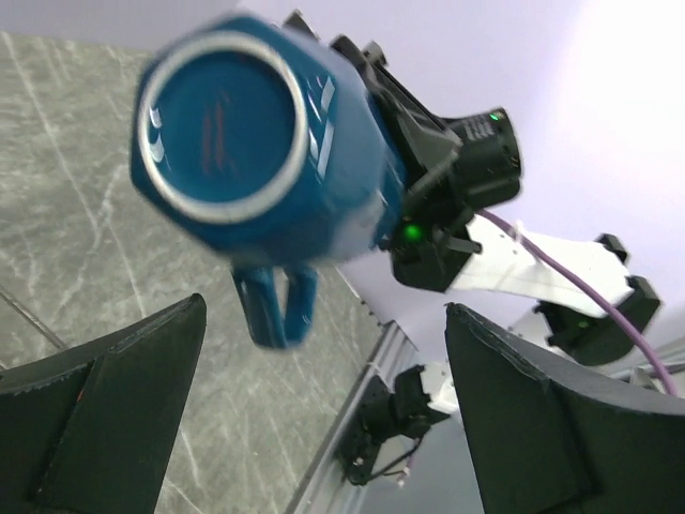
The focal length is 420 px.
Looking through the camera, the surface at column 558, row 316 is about 489 millimeters away.
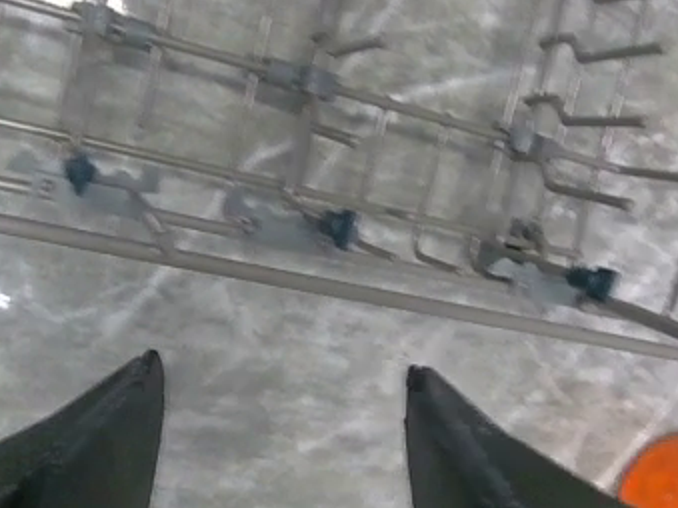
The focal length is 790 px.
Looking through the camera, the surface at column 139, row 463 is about 130 millimeters away.
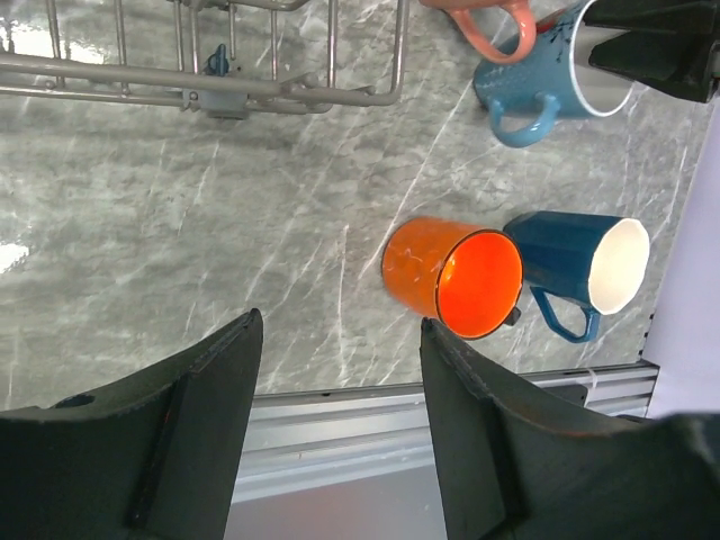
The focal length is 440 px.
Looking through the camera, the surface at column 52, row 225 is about 266 millimeters away.
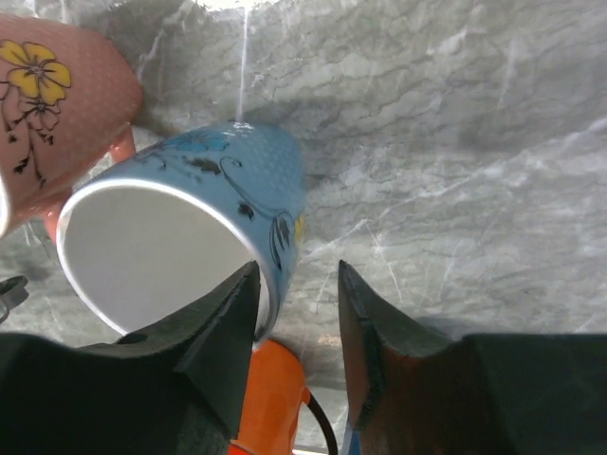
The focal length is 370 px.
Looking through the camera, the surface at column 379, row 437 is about 69 millimeters away.
